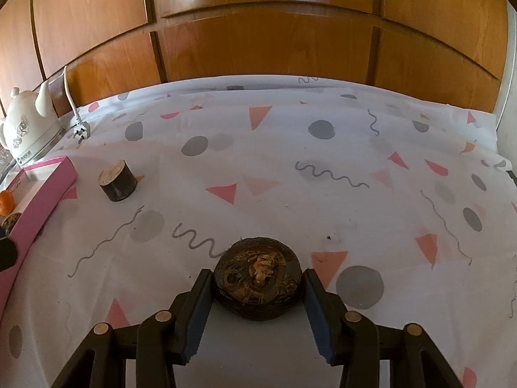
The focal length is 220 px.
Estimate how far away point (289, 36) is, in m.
0.27
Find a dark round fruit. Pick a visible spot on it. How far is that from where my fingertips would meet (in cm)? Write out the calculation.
Where the fingertips would meet: pixel (259, 274), depth ≈ 12.9 cm
Dark round fruit: pixel (259, 273), depth ≈ 9.9 cm
Ahead = object depth − fingertip depth = 9.9 − 12.9 = -3.0 cm
Right of the fingertips ≈ 0.0 cm
Down from the fingertips ≈ -0.9 cm
Straight-line distance = √(ahead² + right² + down²) = √((-3.0)² + 0.0² + (-0.9)²) = 3.1 cm
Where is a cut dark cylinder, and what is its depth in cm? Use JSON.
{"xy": [116, 180], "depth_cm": 16.1}
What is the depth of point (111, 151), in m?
0.23
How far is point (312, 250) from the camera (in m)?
0.14
